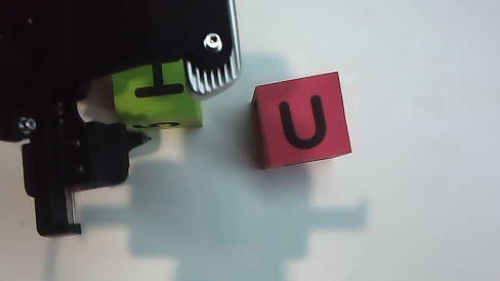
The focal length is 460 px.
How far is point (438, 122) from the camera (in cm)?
33.0
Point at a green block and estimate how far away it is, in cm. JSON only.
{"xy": [153, 98], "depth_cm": 29.1}
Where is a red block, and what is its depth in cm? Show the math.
Position in the image: (301, 116)
Opposite edges: (259, 127), (344, 113)
Apparent size = √((344 - 259)² + (127 - 113)²) = 86 px
Actual size ≈ 5.2 cm
Distance = focal length · actual size / apparent size = 460 · 5.2 / 86 = 27.8 cm
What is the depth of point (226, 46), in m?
0.17
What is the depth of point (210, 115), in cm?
33.8
